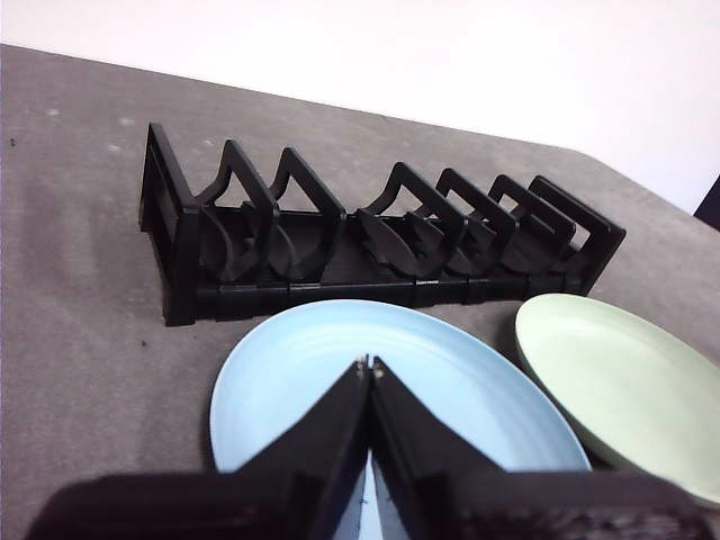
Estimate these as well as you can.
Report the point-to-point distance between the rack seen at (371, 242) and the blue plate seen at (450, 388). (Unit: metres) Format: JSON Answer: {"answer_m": 0.157}
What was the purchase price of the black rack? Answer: The photo cannot show this.
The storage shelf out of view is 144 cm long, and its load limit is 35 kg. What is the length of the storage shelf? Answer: 144 cm
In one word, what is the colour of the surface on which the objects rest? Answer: Grey
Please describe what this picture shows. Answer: A dark gripper is positioned over a light blue plate, with a pale green plate to the right and a black slotted rack behind them on a grey-brown surface.
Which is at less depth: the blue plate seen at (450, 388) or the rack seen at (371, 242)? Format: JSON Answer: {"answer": "blue plate"}
